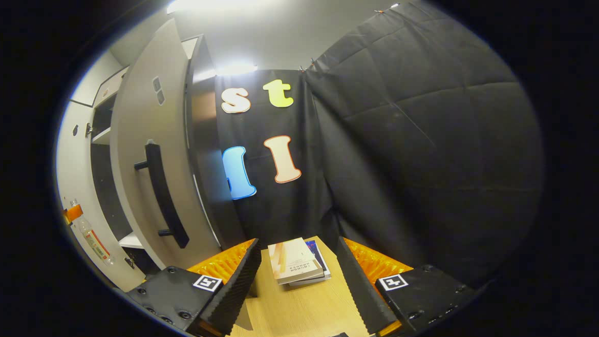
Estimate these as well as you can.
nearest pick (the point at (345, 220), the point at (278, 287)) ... the point at (278, 287)
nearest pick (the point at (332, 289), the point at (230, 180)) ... the point at (332, 289)
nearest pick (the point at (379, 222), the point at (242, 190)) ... the point at (379, 222)
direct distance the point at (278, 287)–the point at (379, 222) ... 565 mm
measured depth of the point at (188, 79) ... 287 mm
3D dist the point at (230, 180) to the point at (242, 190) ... 88 mm
